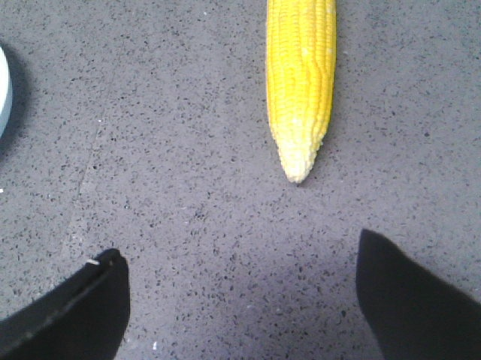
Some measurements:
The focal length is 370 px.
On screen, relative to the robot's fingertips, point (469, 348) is lower.
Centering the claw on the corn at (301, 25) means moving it 1.5 inches right and 2.9 inches up.
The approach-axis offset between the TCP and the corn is 6.7 inches.
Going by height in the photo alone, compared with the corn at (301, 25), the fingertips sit lower.
